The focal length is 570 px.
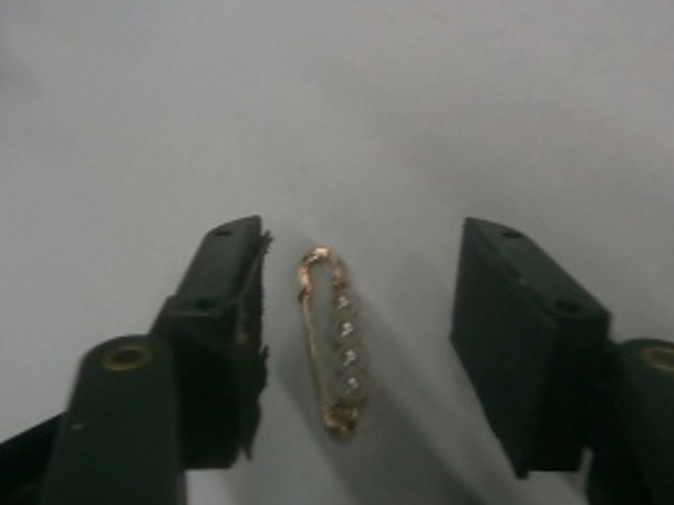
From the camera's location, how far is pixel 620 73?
13.7cm

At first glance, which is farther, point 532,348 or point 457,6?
point 457,6

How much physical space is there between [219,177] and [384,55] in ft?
0.181

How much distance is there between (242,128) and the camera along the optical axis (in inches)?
5.83

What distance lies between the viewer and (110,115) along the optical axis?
0.158 m

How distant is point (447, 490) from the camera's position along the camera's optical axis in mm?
106

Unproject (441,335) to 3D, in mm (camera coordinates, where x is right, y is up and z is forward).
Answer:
(21, -17, 117)

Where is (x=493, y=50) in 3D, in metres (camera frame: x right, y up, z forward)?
(0.040, 0.052, 0.145)

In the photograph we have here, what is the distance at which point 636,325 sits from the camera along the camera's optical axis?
0.112 meters

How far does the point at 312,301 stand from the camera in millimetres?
125

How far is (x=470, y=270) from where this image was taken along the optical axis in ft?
0.298

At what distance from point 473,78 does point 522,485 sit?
0.309 ft

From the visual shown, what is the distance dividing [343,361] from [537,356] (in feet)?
0.170

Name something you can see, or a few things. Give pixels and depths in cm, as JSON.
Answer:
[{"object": "small gold pin", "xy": [333, 340], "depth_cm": 12.0}]

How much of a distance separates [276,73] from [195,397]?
0.105 metres

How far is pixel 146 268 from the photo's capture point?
0.443 feet

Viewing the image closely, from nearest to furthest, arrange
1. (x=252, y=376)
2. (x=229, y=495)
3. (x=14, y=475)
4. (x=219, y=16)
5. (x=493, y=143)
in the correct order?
(x=14, y=475)
(x=252, y=376)
(x=229, y=495)
(x=493, y=143)
(x=219, y=16)

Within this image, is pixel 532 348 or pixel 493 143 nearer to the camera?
pixel 532 348
